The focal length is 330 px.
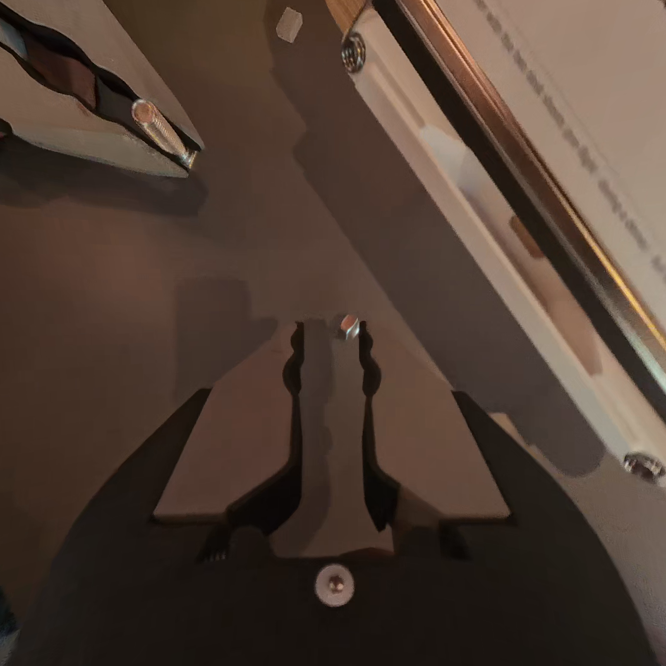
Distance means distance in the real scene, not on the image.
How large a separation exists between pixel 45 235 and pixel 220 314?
0.139 m

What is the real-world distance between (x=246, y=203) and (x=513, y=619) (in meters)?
0.242

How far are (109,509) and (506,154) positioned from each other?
154 mm

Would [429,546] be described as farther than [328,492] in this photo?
No

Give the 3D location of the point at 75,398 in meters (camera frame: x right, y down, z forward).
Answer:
(-0.184, 0.047, 0.236)

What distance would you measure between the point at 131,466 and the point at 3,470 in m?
0.270

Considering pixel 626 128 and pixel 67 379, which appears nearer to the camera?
pixel 626 128

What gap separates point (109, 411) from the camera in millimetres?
234

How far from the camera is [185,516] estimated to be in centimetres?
6.0

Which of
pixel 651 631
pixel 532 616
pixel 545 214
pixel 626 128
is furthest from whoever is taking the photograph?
pixel 651 631

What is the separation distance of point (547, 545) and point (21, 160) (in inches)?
14.10

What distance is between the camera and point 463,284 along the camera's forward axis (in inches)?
8.60

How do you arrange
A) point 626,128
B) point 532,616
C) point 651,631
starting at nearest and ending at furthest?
point 532,616
point 626,128
point 651,631

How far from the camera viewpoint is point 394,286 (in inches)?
8.74

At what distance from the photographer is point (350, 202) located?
0.743 ft

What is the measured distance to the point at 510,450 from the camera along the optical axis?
0.076 meters

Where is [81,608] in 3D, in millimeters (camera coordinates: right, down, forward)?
(-38, 42, 47)

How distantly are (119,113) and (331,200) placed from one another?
0.160m

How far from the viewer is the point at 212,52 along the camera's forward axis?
0.778ft

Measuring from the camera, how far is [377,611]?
0.146 feet

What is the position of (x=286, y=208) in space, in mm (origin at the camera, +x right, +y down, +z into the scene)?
(-31, -83, 230)

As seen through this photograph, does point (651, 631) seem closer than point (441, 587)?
No

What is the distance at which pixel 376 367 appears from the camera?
10.4cm
